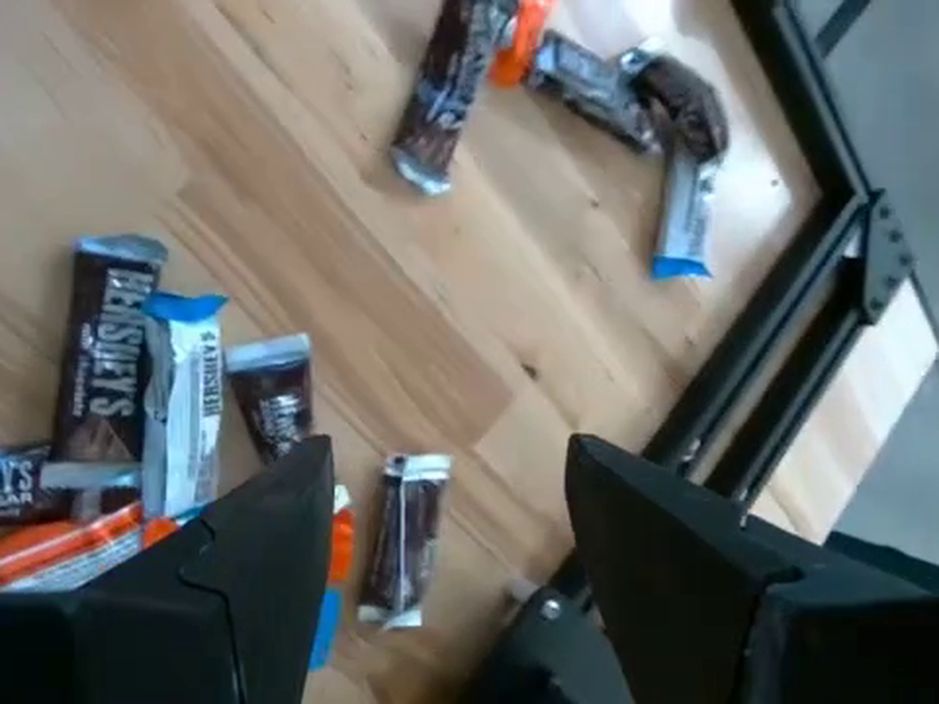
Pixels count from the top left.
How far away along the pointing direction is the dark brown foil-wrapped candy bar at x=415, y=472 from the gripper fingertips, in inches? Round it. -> 6 in
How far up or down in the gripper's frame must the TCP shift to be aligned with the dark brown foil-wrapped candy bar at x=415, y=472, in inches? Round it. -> down 4 in
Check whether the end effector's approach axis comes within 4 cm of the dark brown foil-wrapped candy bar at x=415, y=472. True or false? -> false
